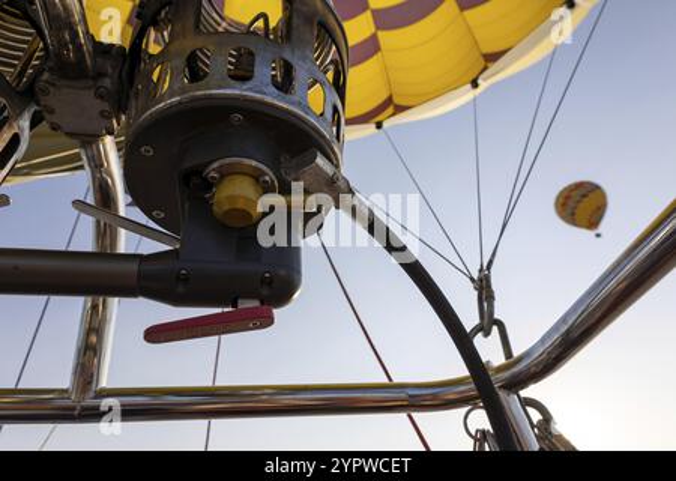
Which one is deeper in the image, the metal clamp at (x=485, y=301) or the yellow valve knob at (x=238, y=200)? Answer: The metal clamp.
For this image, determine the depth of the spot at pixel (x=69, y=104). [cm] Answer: 128.0 centimeters.
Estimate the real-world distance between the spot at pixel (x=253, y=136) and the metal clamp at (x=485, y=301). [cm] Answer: 75.6 centimeters.
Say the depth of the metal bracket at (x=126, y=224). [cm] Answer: 123.9 centimeters.
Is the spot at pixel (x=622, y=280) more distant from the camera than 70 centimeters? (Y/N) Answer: Y.
